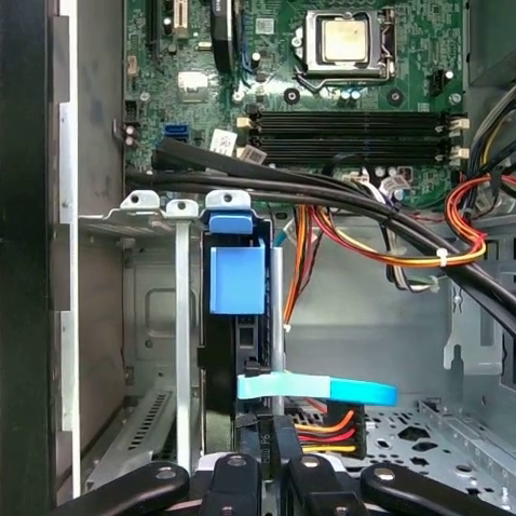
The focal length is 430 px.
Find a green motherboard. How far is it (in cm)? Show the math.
Location: (176, 85)
Opposite edges: (125, 84), (462, 84)
Size in pixels = 462 - 125 = 337 px
True size ≈ 24.5 cm
Depth = focal length · true size / size in pixels = 430 · 24.5 / 337 = 31.3 cm
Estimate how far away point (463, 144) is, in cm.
29.5
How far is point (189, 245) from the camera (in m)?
0.174
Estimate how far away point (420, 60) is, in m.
0.308
